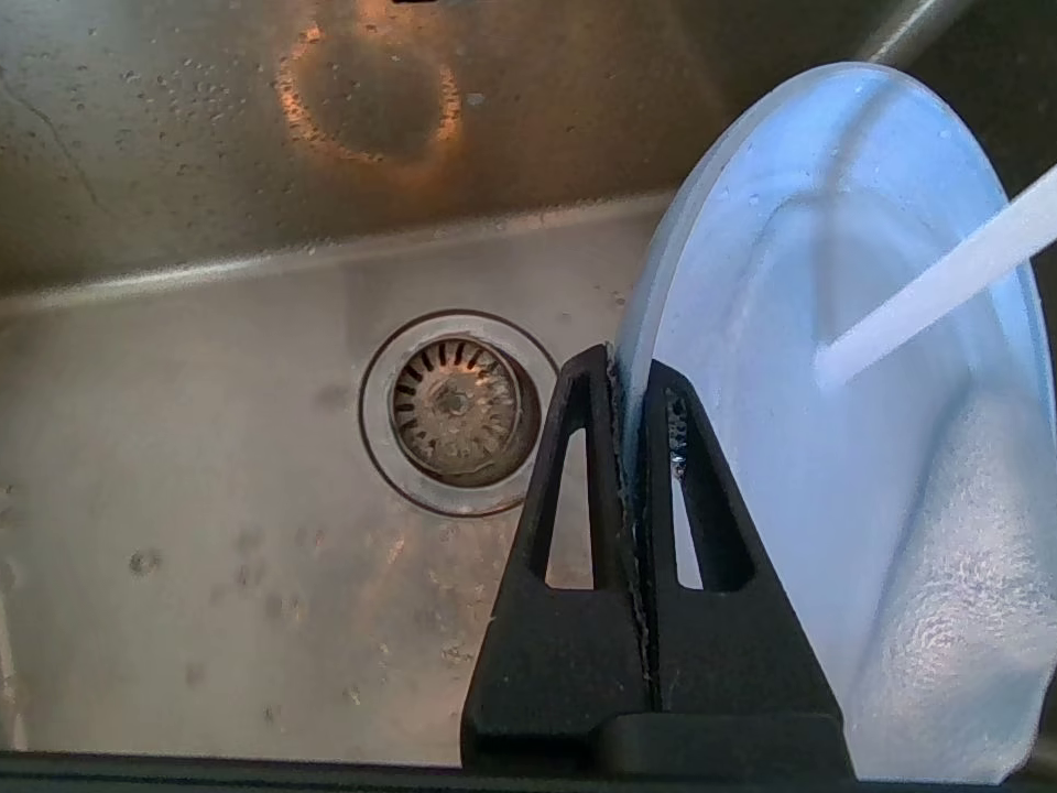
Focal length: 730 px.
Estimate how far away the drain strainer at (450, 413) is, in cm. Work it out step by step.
Real size ≈ 11.4 cm
Endpoints: (426, 507), (476, 314)
Apparent size = √((476 − 426)² + (507 − 314)²) = 199 px
Distance = focal length × real size ÷ apparent size = 730 × 11.4 ÷ 199 = 41.8 cm
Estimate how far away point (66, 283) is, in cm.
35.8
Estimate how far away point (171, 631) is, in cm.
33.7
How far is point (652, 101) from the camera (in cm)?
37.7
